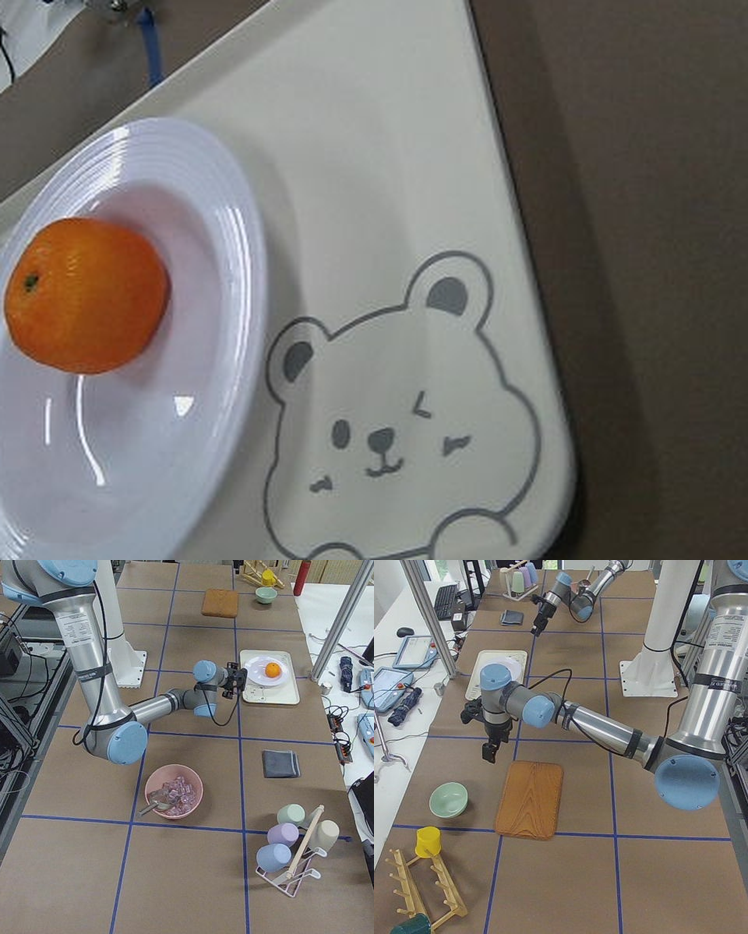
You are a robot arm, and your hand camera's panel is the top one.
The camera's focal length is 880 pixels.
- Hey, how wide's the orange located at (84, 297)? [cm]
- 6.9 cm wide.
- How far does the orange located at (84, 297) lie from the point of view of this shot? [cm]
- It's about 38.0 cm away.
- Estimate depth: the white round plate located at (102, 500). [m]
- 0.402 m or so.
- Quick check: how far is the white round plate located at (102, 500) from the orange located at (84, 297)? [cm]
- My estimate is 9.7 cm.
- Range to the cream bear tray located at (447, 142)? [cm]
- Approximately 32.8 cm.
